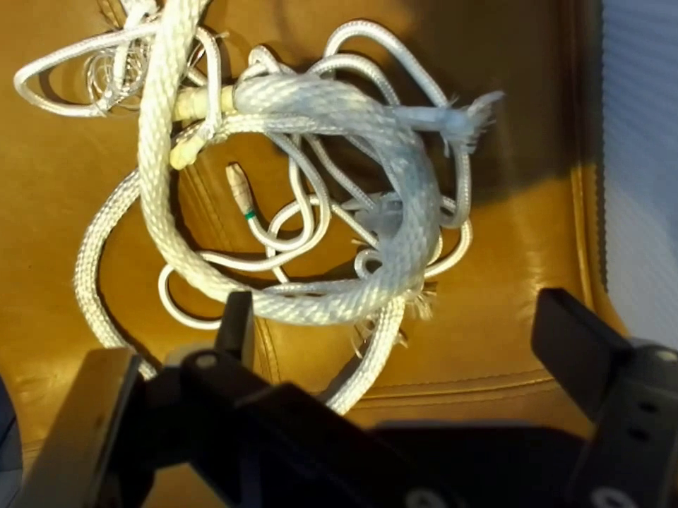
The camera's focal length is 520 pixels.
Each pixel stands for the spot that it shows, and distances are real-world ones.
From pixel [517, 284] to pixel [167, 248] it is 21.3 centimeters.
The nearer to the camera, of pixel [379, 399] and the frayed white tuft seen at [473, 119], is the frayed white tuft seen at [473, 119].
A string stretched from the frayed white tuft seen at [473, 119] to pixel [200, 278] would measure 18.8 centimeters.
